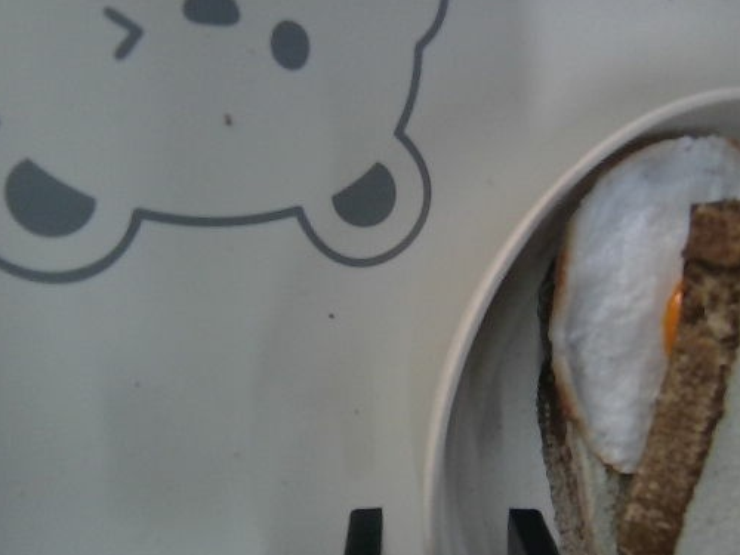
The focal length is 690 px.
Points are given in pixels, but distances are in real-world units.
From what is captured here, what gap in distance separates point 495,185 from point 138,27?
0.096 meters

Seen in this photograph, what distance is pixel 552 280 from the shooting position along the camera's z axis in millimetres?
176

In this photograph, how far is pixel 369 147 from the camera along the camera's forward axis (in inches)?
6.82

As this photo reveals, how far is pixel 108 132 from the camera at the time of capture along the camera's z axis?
152 mm

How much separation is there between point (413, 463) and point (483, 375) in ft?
0.102

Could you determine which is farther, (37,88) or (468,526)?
(468,526)

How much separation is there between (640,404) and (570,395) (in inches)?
0.68

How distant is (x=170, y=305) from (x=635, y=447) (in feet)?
0.399

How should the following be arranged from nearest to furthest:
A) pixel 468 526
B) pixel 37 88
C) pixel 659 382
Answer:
pixel 37 88, pixel 659 382, pixel 468 526

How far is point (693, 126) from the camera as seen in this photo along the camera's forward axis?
189 mm

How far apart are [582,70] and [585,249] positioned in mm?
58

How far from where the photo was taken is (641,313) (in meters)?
0.167

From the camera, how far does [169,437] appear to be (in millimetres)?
162

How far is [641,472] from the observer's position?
0.173 metres

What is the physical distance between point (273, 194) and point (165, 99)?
0.103ft

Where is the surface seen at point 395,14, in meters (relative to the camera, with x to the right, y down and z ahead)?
(0.006, -0.065, 0.172)

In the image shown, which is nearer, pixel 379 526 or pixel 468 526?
pixel 379 526

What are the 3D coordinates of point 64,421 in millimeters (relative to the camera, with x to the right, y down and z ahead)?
(-68, 32, 154)

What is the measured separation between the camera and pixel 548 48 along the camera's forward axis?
189mm

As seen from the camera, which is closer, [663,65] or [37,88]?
[37,88]

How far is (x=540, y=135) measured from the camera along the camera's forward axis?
191mm

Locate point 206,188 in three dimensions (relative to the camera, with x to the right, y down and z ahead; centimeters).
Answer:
(-3.8, -2.0, 16.0)

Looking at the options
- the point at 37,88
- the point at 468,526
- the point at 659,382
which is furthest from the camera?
the point at 468,526
